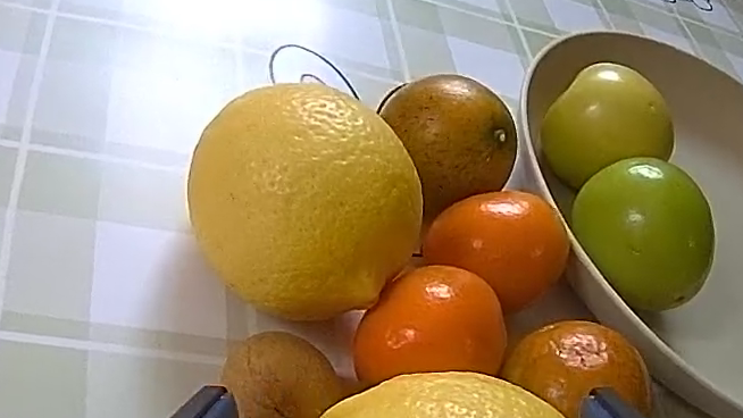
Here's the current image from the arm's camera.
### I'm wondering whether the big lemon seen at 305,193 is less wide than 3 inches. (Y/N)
Y

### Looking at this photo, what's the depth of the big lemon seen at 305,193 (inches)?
7.3

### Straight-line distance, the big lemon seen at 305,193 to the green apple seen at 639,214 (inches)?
4.3

